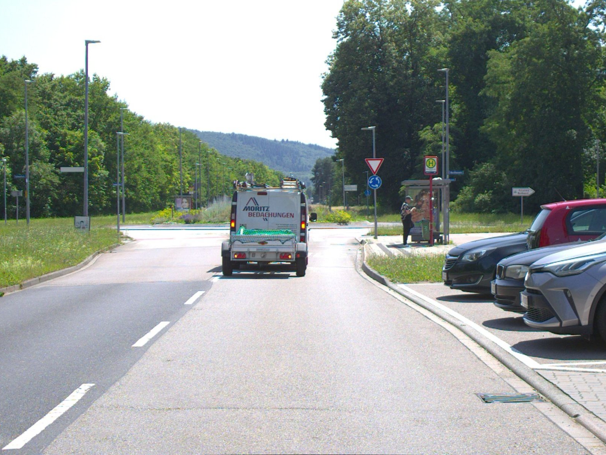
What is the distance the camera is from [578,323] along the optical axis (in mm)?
12477

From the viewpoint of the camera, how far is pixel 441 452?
321 inches

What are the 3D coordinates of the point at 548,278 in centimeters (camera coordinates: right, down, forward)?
(245, 50, 1295)

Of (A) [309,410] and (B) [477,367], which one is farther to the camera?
(B) [477,367]

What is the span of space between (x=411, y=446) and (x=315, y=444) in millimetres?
626

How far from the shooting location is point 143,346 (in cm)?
1436

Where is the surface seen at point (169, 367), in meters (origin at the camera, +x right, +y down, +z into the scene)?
(-1.29, 1.33, 12.48)

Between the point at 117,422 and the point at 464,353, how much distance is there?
17.3 ft

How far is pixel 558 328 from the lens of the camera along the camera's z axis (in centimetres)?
1266

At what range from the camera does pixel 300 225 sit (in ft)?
99.8

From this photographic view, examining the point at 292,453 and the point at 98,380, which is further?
the point at 98,380

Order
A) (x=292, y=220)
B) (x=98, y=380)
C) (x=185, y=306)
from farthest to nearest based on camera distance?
(x=292, y=220), (x=185, y=306), (x=98, y=380)

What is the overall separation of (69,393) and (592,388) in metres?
4.32

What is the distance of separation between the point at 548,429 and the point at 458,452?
1.21m

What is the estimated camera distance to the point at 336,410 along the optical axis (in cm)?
985

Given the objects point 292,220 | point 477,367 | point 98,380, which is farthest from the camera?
point 292,220

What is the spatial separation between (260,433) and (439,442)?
120 cm

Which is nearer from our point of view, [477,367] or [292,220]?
[477,367]

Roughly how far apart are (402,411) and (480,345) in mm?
4588

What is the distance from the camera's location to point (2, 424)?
362 inches

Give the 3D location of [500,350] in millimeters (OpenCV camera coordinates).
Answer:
(2076, 1277, 13609)

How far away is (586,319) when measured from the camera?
12494 millimetres

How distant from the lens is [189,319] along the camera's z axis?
693 inches
